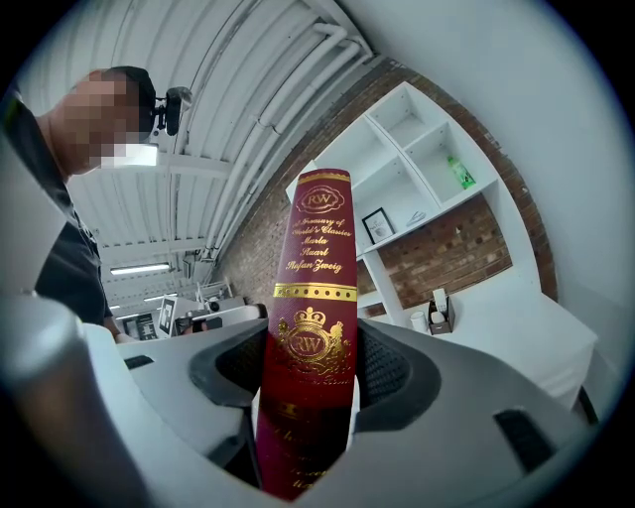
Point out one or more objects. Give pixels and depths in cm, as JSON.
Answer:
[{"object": "book", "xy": [316, 259], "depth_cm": 8.0}]

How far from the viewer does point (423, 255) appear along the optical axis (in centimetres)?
79.8

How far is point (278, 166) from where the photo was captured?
1579 mm

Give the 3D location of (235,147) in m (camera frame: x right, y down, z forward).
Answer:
(-0.918, -1.180, 1.433)

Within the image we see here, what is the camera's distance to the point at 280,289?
81mm

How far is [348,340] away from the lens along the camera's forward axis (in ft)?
0.234

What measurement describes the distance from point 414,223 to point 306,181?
656 mm

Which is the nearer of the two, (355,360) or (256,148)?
(355,360)

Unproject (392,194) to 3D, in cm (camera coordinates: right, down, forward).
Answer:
(47.0, -32.4, 81.8)

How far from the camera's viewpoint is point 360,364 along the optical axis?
2.81 inches

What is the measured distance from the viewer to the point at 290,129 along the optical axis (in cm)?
116.6

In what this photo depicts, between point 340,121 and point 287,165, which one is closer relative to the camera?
point 340,121

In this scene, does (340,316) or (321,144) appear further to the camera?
(321,144)

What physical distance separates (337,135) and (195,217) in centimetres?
252.5

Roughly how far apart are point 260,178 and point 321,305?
182.5 centimetres

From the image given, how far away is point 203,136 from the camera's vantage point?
111.0 centimetres

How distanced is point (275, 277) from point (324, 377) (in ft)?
6.010

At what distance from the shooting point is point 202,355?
0.047 metres
